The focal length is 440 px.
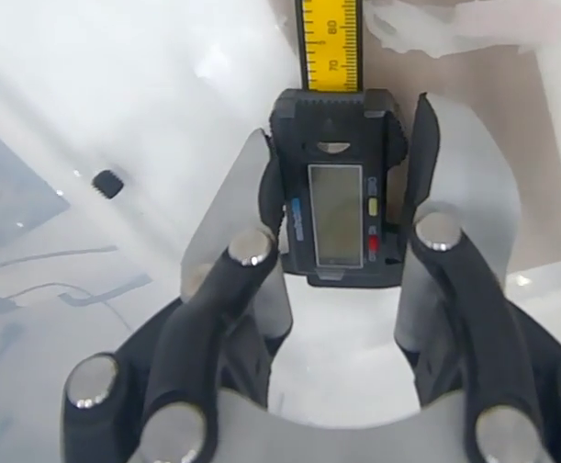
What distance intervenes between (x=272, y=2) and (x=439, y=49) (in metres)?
0.044

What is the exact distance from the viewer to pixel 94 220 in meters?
0.164

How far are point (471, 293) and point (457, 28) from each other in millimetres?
64

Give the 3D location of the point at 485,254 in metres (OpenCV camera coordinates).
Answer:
(0.042, 0.005, 0.089)

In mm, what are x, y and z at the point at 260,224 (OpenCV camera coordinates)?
(-4, -1, 96)

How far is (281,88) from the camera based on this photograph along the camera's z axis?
117 millimetres

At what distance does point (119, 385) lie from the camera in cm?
7.6

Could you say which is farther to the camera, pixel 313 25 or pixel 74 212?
pixel 74 212

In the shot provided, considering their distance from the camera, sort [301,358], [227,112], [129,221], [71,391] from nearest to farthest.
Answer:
[71,391]
[227,112]
[129,221]
[301,358]

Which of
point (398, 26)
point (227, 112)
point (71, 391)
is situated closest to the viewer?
point (71, 391)

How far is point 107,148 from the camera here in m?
0.141

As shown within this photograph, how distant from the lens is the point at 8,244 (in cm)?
18.1

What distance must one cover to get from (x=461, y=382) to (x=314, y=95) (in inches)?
2.67

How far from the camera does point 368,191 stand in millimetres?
114

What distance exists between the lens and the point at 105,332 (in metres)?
0.212

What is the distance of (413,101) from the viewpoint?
112mm

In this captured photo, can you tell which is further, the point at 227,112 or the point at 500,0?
the point at 227,112

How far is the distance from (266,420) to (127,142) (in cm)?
9.9

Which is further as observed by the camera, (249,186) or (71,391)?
(249,186)

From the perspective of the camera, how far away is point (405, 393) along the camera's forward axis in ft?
0.708

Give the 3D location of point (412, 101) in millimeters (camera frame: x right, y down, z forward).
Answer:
(36, -35, 112)

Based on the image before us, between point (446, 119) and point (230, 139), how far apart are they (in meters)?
0.064

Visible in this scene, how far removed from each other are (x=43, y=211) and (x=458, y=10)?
150 millimetres
